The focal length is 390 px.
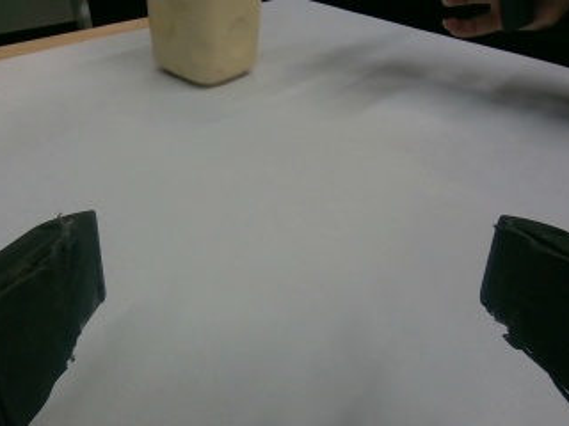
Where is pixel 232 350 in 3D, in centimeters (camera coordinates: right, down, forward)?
(-2.3, 5.9, 16.4)

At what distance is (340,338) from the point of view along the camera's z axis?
0.575ft

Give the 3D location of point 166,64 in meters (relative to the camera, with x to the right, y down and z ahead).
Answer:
(-0.113, -0.141, 0.358)

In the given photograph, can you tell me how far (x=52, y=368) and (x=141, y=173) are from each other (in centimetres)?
19.6

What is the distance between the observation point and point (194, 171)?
0.842 ft

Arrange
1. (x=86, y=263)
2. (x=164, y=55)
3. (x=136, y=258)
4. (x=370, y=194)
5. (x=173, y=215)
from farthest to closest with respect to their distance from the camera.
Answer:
(x=164, y=55) → (x=370, y=194) → (x=173, y=215) → (x=136, y=258) → (x=86, y=263)

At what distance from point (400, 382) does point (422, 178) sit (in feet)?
0.527

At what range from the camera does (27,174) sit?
232 millimetres

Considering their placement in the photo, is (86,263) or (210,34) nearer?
(86,263)

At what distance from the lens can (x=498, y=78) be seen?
0.457 m

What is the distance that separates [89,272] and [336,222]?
0.564ft

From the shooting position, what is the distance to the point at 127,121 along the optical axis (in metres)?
0.296

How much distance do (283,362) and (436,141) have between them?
240 millimetres

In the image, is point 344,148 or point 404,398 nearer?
point 404,398

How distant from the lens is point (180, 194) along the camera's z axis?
23.7 cm

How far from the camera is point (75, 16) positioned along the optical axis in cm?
154.0

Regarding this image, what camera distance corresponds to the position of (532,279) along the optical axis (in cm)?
7.6
